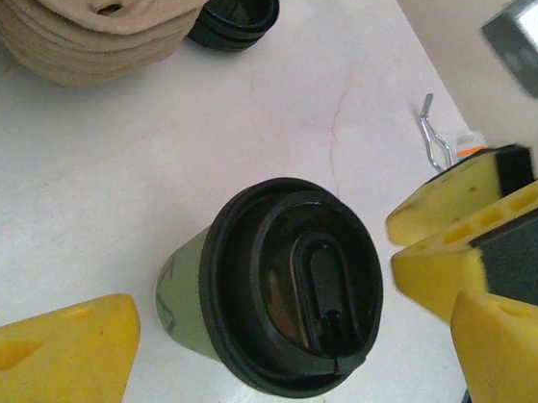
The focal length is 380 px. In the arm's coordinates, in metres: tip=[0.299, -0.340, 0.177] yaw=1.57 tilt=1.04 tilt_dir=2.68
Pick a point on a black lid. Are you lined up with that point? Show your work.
Black lid: at (291, 277)
Where the gripper would land if lowered vertically: (203, 323)
Gap right in the image ≈ 0.027 m
Gap up in the image ≈ 0.016 m
Image right, in the arm's axes = (cos(yaw), sin(yaw)) = (cos(1.57), sin(1.57)) = (0.001, 1.000)
Image up, in the arm's axes = (-sin(yaw), cos(yaw)) = (-1.000, 0.001)
Move = gap right × image right + gap up × image up = 0.027 × (0.001, 1.000) + 0.016 × (-1.000, 0.001) = (-0.016, 0.027) m
Target = tip + move = (0.299, -0.340) + (-0.016, 0.027) = (0.283, -0.313) m
Distance to move = √((-0.016)² + 0.027²) = 0.031 m
Lined up (within 0.02 m)? 0.031 ≥ 0.02, so no
